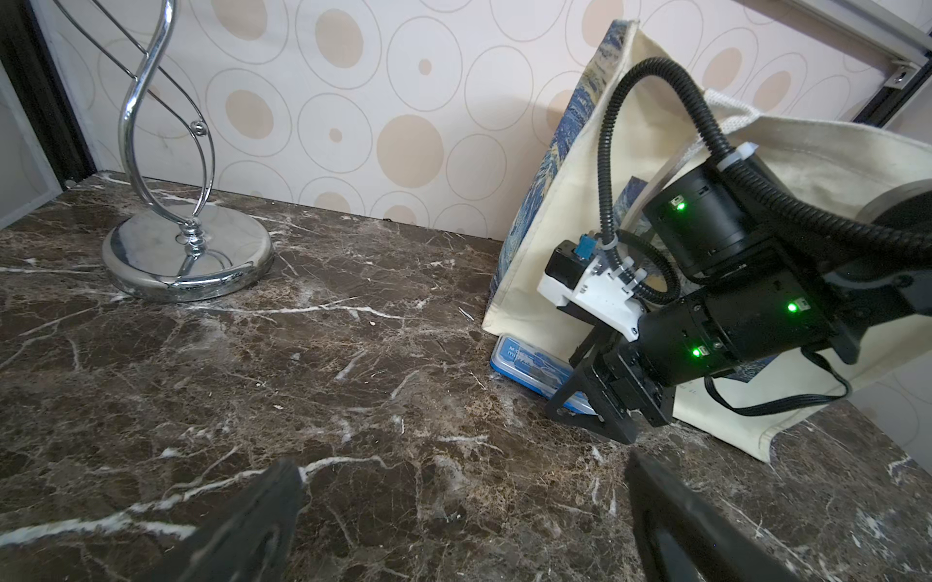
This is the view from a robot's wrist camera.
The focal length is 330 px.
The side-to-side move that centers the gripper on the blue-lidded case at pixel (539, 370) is 3.3 in to the right.
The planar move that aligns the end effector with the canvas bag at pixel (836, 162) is 9.3 in to the right and 2.5 in up.
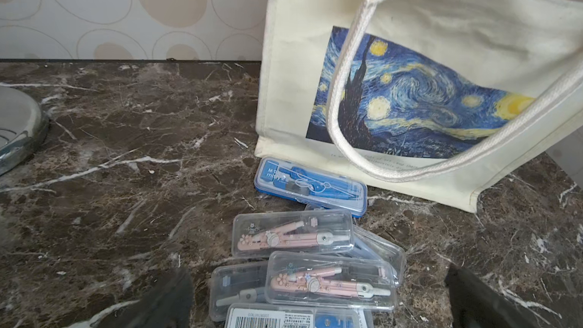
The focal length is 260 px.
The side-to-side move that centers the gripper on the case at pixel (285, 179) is 1.8 in to the left.
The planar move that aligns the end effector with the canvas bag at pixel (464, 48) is 5.0 in to the right and 2.1 in up.
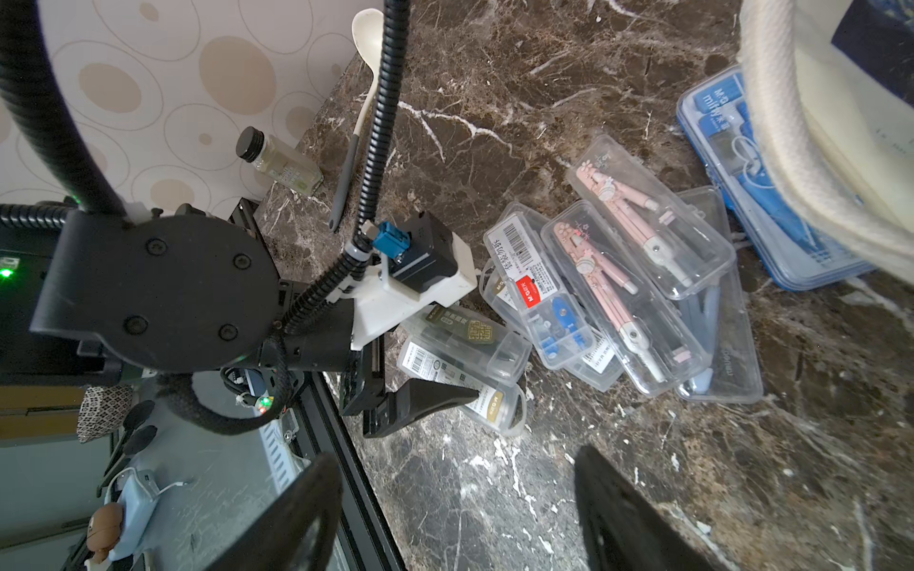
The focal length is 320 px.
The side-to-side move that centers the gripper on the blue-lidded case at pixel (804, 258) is 8.4 in to the right.
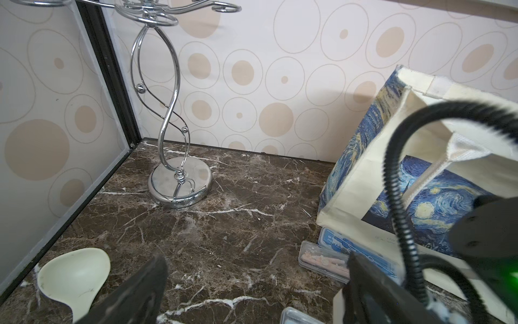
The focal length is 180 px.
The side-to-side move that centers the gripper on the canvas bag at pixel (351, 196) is 6.9 in to the right.
